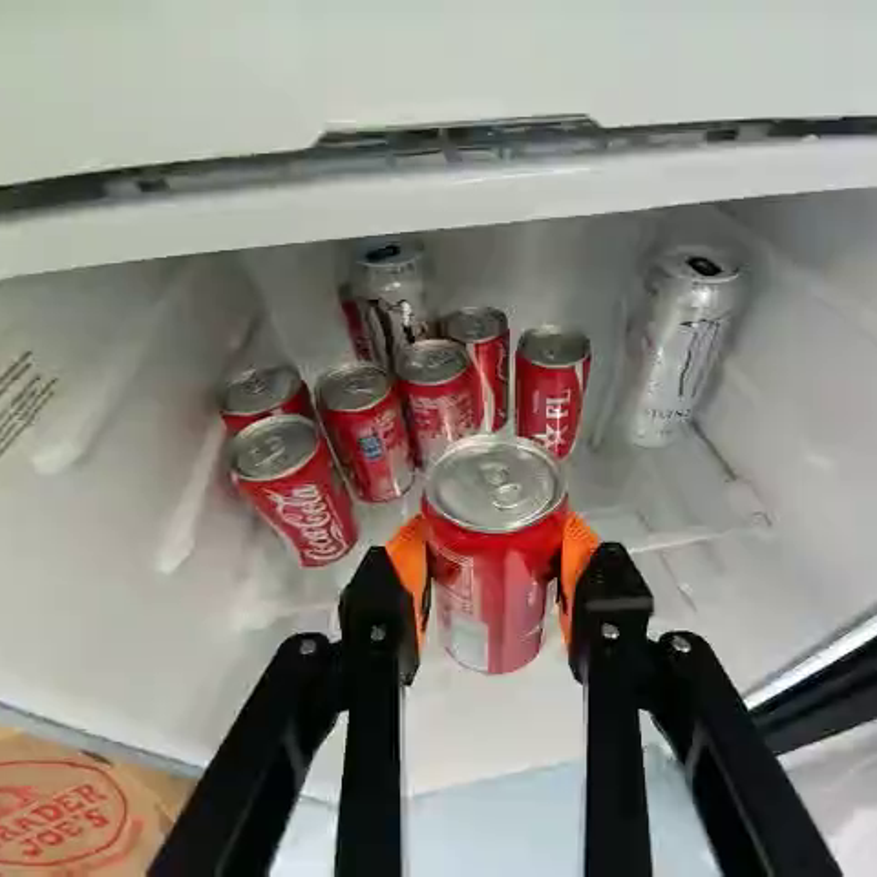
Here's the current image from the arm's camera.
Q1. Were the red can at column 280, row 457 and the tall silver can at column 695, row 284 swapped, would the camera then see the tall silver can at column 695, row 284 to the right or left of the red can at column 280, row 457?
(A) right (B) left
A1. B

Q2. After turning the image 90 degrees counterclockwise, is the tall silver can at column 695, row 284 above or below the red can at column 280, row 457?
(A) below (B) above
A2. B

